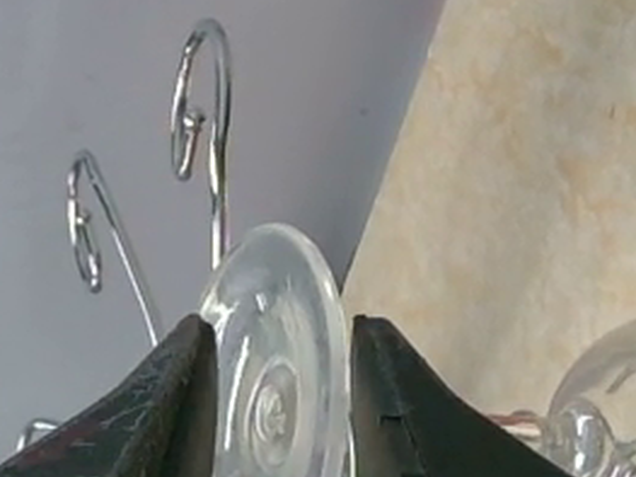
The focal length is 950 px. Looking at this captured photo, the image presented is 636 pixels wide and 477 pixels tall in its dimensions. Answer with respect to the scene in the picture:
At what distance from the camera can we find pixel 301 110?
800 millimetres

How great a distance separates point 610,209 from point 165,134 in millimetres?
369

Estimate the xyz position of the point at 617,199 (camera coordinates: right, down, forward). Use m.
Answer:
(0.176, -0.023, 0.557)

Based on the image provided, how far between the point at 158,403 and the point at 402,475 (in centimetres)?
3.1

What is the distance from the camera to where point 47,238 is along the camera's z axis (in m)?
0.788

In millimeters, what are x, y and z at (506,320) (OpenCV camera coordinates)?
(127, 55, 644)

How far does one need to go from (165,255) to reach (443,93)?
286 millimetres

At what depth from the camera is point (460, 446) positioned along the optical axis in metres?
0.093

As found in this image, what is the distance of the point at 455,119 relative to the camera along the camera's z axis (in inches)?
27.86

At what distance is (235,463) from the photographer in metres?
0.159

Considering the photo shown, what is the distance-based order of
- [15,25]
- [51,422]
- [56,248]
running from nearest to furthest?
1. [15,25]
2. [56,248]
3. [51,422]

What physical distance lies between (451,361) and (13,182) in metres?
0.368

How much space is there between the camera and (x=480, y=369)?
0.666 m

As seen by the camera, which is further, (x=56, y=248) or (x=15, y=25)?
(x=56, y=248)

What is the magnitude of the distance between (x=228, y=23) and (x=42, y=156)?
7.09 inches

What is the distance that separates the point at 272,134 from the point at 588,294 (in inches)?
12.99

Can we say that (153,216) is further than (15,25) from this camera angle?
Yes

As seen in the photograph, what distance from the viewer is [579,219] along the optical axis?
58.5 centimetres

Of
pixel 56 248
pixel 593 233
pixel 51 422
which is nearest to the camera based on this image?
pixel 593 233

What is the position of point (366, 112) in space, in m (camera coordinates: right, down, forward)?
(0.042, -0.110, 0.823)

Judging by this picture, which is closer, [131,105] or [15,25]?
[15,25]

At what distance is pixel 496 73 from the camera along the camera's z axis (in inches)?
26.16

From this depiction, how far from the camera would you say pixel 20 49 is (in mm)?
690
